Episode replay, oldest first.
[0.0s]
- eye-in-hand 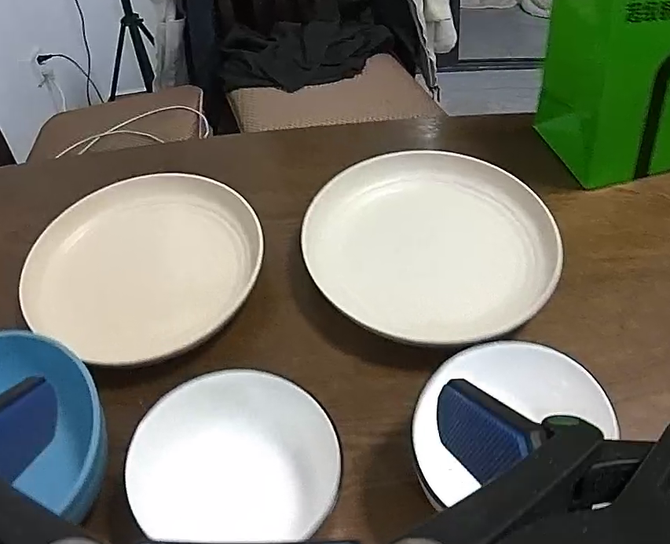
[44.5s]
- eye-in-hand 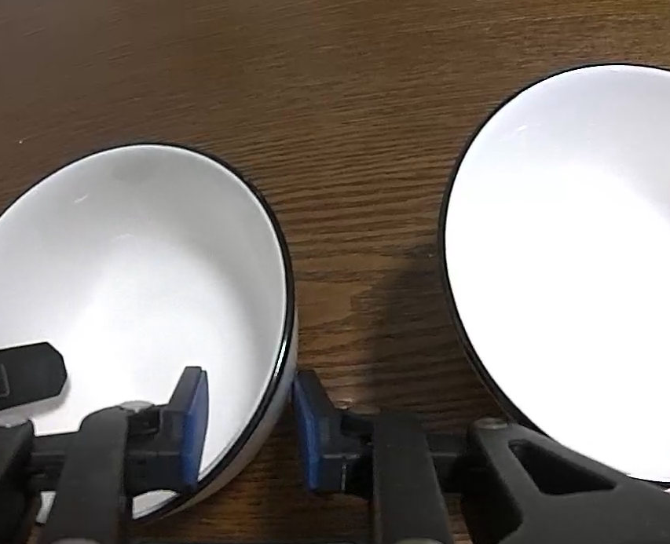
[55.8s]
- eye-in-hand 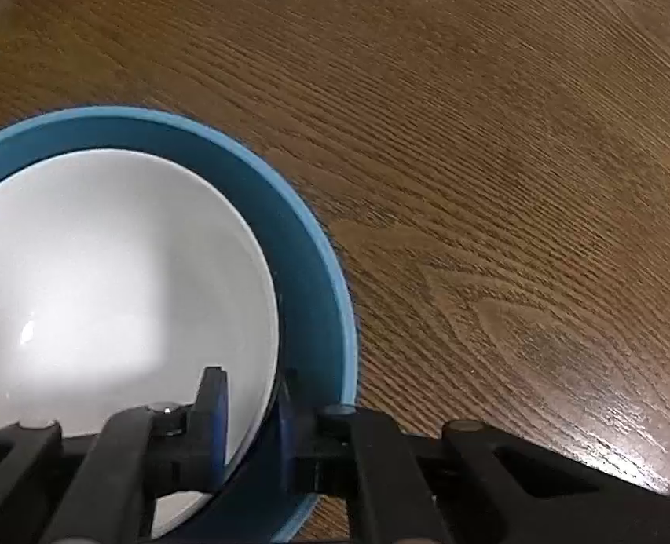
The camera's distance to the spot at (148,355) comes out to 16.5 centimetres.
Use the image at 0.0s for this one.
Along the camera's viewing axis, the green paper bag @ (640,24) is 39.0 centimetres out.
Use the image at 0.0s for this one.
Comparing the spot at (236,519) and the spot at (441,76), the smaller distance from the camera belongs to the spot at (236,519).
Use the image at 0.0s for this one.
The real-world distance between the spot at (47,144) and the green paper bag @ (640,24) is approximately 108.6 centimetres.
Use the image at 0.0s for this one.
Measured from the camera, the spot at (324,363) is 39.4 centimetres away.
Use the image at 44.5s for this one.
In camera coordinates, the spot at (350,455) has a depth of 9.2 centimetres.
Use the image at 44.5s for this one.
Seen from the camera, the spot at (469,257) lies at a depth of 13.9 centimetres.
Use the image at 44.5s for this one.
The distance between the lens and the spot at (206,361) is 16.1 centimetres.
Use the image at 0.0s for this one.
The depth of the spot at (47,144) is 107.8 centimetres.
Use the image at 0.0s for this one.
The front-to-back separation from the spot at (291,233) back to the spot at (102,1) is 93.3 centimetres.
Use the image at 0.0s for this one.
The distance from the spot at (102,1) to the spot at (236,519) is 153.8 centimetres.
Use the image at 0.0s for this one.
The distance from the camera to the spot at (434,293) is 42.2 centimetres.
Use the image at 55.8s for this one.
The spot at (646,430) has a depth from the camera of 22.3 centimetres.
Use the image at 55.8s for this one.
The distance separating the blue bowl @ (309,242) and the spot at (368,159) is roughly 11.3 centimetres.
